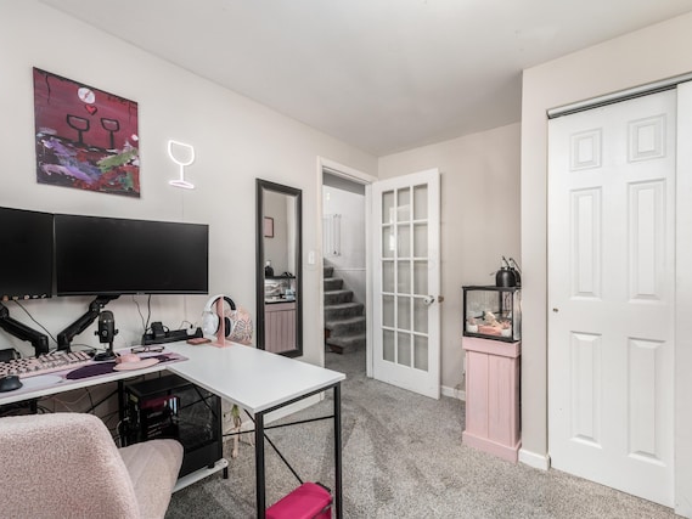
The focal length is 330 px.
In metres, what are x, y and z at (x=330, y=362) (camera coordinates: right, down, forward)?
(-0.20, 1.34, 4.25)

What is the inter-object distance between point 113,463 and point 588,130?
2.59 m

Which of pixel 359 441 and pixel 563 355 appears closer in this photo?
pixel 563 355

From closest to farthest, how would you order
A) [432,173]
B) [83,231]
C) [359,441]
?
[83,231]
[359,441]
[432,173]

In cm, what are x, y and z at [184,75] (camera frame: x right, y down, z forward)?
(-106, -121, 219)

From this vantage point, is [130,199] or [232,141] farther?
[232,141]

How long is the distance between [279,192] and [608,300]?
7.90ft

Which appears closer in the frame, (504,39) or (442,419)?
(504,39)

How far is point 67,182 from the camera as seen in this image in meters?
1.76

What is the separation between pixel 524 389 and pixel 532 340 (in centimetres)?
32

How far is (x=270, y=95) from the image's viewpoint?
249 cm

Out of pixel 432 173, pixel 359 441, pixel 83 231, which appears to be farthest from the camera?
pixel 432 173

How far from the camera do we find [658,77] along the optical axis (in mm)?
1644

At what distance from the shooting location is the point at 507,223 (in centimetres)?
287

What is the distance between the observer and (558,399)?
196 cm

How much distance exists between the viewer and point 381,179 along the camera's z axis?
3799 mm

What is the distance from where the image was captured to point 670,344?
1.64 m

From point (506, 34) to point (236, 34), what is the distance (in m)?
1.49

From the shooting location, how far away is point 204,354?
5.89 feet

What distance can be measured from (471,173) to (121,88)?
2.76 meters

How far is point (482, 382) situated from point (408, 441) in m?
0.68

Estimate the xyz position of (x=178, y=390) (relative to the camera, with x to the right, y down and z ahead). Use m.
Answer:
(-0.92, 0.72, 1.83)

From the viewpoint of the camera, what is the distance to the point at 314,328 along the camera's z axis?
300 cm
